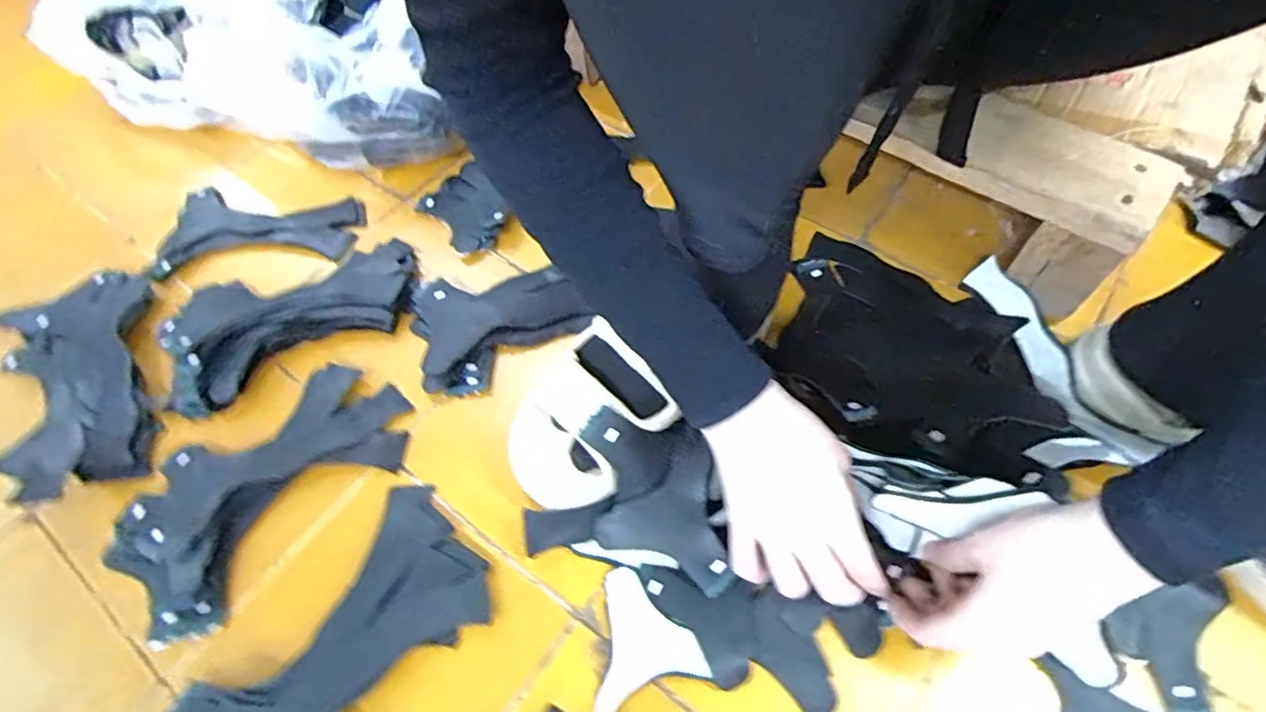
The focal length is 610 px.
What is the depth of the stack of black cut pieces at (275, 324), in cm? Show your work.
Edge pixels: (173, 369), (416, 257)
Real span ≈ 23.5 cm
Span in the image = √((416 - 173)² + (369 - 257)²) = 268 px
Depth = focal length × real span / span in the image = 610 × 23.5 / 268 = 53.5 cm
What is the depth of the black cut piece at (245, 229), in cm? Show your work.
Edge pixels: (161, 243), (366, 220)
Real span ≈ 20.9 cm
Span in the image = √((366 - 161)² + (243 - 220)²) = 206 px
Depth = focal length × real span / span in the image = 610 × 20.9 / 206 = 61.9 cm
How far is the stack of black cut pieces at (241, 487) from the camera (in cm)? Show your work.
Edge pixels: (148, 638), (412, 406)
Real span ≈ 27.1 cm
Span in the image = √((412 - 148)² + (638 - 406)²) = 351 px
Depth = focal length × real span / span in the image = 610 × 27.1 / 351 = 47.1 cm
